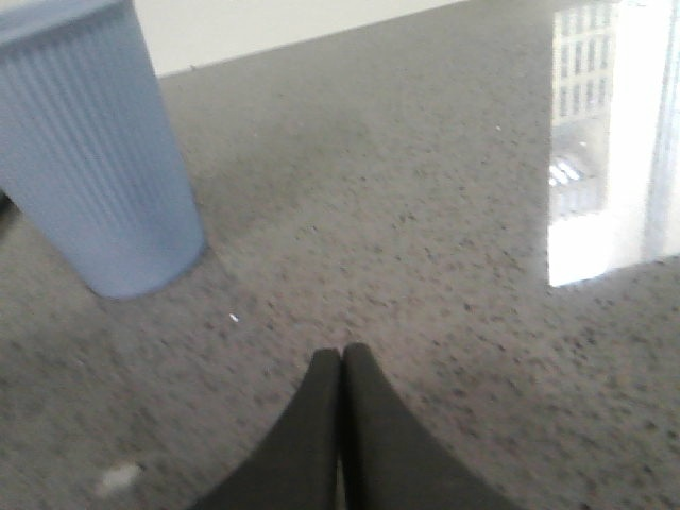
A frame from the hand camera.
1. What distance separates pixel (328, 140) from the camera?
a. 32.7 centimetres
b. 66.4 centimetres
a
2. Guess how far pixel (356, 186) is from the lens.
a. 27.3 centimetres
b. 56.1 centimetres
a
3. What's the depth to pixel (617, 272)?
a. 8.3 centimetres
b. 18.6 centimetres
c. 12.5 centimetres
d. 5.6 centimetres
b
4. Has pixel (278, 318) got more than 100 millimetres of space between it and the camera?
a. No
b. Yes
b
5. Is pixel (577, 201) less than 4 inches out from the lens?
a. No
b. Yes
a
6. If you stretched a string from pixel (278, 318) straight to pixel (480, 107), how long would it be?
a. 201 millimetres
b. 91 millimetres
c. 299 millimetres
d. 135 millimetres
a
